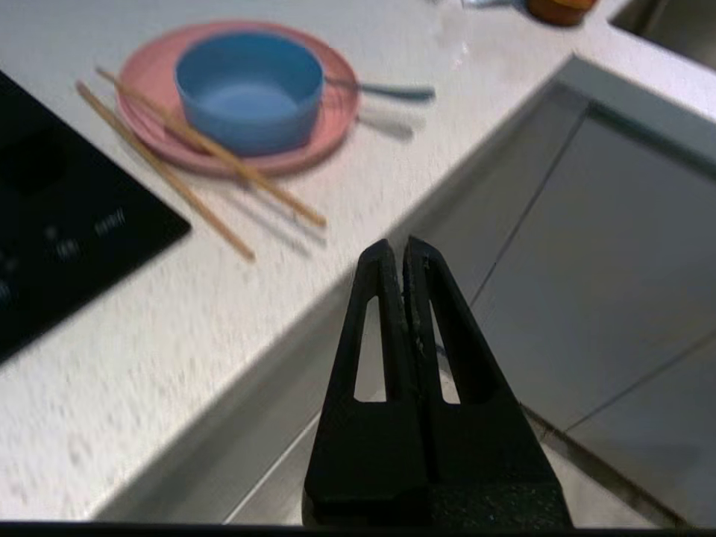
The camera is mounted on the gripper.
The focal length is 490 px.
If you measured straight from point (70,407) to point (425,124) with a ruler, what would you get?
approx. 358 mm
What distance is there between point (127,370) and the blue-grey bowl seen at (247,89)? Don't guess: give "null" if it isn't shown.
approx. 249 mm
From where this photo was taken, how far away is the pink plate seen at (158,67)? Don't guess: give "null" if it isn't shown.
approx. 412 mm
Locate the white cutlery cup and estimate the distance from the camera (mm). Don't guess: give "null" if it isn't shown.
null
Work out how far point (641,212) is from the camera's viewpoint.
approx. 649 mm
